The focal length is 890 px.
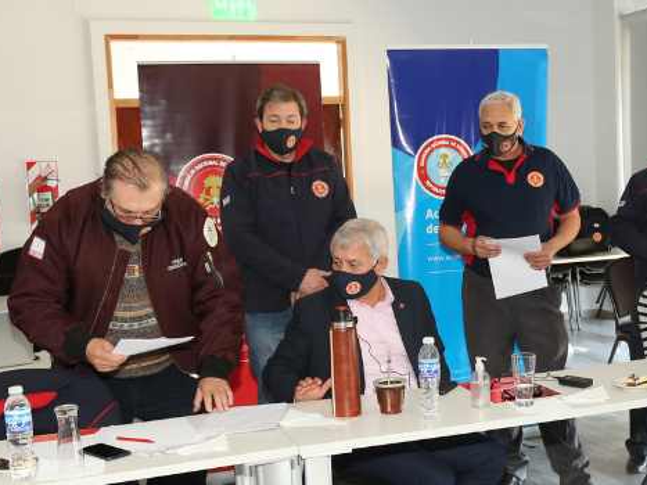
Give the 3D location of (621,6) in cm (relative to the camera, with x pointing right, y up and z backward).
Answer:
(267, 213, -775)

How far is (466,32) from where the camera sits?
6962mm

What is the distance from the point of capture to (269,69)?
20.6 ft

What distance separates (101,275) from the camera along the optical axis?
8.85 feet

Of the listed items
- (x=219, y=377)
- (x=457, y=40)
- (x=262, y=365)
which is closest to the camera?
(x=219, y=377)

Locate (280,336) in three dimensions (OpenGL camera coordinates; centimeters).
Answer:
(-17, -38, -371)

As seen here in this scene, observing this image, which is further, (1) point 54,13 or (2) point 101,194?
(1) point 54,13

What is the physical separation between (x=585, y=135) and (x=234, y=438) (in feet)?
19.2

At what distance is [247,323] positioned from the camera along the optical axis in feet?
12.3

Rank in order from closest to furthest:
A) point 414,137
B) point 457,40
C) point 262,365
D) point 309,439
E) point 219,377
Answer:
point 309,439, point 219,377, point 262,365, point 414,137, point 457,40

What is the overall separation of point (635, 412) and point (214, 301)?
218 centimetres

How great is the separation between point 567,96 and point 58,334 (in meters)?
5.70

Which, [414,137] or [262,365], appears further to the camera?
[414,137]

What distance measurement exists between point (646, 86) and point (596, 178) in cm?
93

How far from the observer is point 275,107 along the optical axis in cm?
355

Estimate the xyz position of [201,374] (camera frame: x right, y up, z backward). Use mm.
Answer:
(-352, -389, -2699)

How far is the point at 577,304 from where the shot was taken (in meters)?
7.83

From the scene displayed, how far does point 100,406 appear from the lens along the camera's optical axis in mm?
2573

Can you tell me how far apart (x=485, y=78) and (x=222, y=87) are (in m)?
1.78

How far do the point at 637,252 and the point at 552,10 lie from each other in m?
3.75

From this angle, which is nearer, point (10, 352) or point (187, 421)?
point (187, 421)

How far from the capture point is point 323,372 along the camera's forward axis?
9.34ft

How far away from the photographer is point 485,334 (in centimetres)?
370
